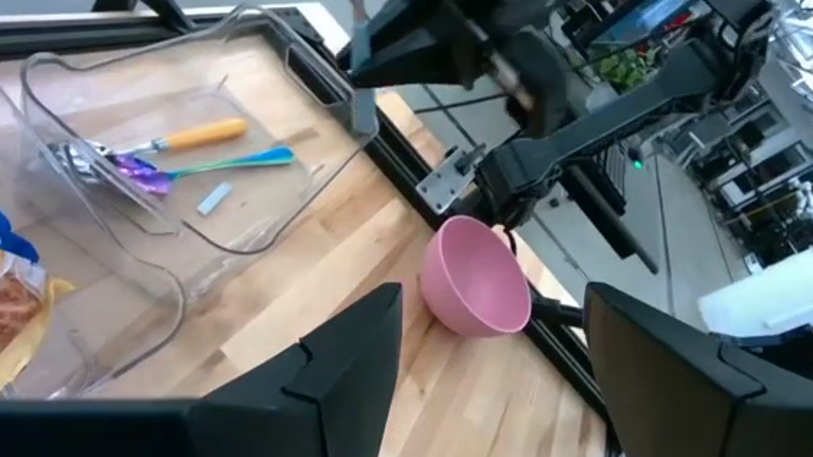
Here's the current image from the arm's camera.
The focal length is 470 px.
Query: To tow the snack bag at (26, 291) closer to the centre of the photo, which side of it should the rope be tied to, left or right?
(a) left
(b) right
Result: (b) right
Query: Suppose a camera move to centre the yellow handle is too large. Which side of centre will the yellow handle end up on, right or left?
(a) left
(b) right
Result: (b) right
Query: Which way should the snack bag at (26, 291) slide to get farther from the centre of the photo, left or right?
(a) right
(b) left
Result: (b) left
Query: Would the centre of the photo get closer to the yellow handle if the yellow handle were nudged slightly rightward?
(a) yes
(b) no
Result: (a) yes
